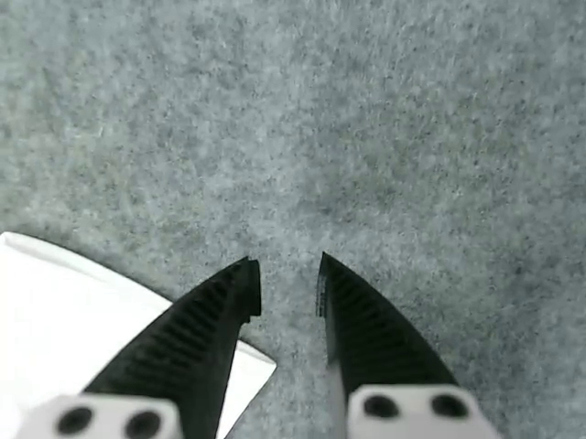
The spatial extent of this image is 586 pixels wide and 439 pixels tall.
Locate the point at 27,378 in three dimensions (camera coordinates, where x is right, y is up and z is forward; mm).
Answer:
(-104, -66, 166)

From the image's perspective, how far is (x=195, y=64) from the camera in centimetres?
13.5

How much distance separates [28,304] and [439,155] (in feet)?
0.524

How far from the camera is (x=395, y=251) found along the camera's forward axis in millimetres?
152

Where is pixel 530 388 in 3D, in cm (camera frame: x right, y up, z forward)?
(9.8, -7.0, 16.8)

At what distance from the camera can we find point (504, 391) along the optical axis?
16.8 cm

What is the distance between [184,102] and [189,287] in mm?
67

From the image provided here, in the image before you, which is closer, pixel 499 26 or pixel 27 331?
pixel 499 26

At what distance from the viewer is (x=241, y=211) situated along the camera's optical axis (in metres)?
0.148

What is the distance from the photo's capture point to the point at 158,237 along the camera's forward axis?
0.496ft

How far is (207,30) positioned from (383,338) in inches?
4.17

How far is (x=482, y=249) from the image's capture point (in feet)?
0.497

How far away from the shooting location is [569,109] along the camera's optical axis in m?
0.138

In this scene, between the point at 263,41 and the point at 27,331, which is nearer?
the point at 263,41

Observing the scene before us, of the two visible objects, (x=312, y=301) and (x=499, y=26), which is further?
(x=312, y=301)

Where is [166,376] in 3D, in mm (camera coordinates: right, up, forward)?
(-25, -33, 85)

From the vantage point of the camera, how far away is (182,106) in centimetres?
13.9

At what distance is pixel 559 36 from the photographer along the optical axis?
0.435 feet

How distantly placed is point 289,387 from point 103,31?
145 mm

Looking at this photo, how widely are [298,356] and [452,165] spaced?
9.2cm

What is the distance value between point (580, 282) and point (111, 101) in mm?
180
